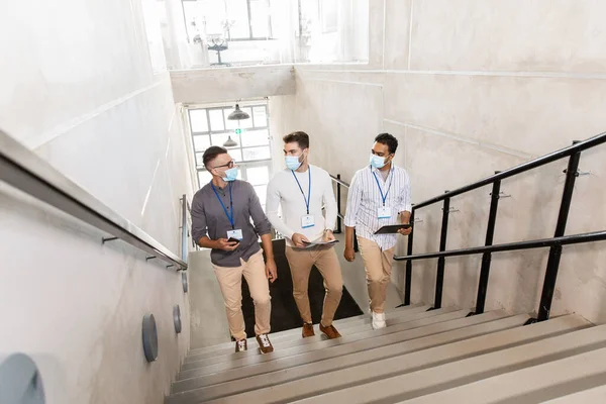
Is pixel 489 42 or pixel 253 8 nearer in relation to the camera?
pixel 489 42

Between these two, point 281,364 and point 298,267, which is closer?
point 281,364

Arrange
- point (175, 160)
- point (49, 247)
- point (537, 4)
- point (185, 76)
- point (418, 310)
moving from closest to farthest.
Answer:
1. point (49, 247)
2. point (537, 4)
3. point (418, 310)
4. point (175, 160)
5. point (185, 76)

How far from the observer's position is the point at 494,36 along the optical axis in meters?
2.37

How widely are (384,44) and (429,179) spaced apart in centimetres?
140

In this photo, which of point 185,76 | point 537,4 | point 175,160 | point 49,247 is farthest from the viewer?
point 185,76

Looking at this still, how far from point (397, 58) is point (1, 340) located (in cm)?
353

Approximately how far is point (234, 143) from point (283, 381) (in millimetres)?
8212

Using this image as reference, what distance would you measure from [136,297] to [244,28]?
356 inches

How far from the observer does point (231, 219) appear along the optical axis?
8.39 ft

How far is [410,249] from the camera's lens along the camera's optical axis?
357 centimetres

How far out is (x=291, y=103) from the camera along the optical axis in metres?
8.02

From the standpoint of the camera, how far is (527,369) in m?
1.42

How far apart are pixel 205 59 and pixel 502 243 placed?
7.81 meters

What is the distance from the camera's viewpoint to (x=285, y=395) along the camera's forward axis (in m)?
1.75

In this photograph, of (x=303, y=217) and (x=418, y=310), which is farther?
(x=418, y=310)

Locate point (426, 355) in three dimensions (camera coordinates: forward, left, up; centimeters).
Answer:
(189, -62, -76)

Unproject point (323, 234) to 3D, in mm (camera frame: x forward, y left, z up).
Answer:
(2775, -151, -240)

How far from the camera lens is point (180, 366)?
109 inches

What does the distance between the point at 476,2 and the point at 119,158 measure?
2382mm

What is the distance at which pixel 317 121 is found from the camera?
245 inches

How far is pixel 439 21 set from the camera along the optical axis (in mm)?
2863

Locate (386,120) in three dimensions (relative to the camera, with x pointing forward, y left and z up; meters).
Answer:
(3.85, -0.85, 0.83)
